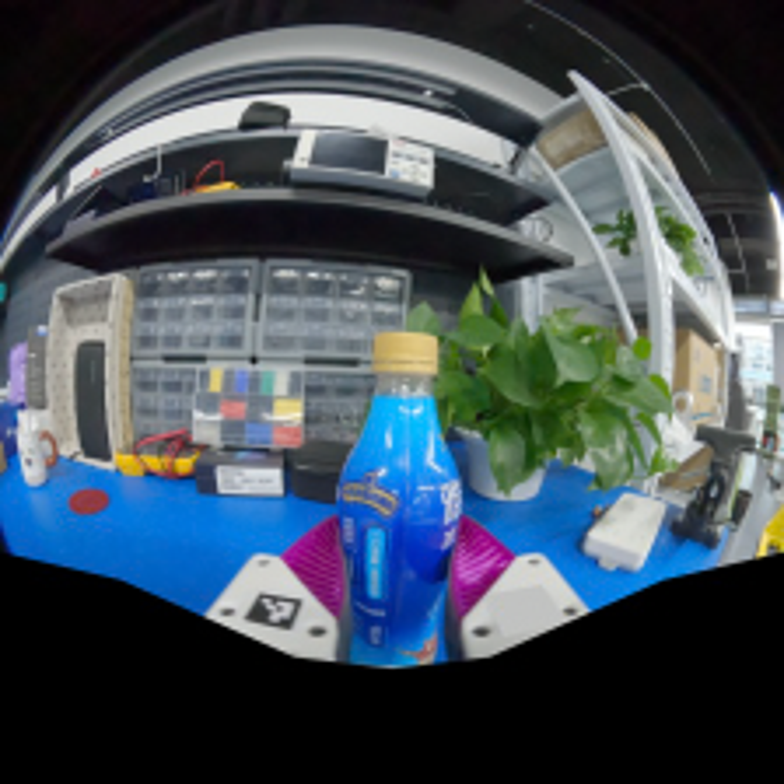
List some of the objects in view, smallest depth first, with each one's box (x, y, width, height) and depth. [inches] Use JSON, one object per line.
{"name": "white plastic box", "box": [584, 494, 84, 76], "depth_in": 9.8}
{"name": "green potted plant", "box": [406, 273, 266, 227], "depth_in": 11.2}
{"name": "black box", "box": [196, 448, 88, 49], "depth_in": 15.1}
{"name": "colorful component box", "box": [192, 368, 112, 80], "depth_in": 17.7}

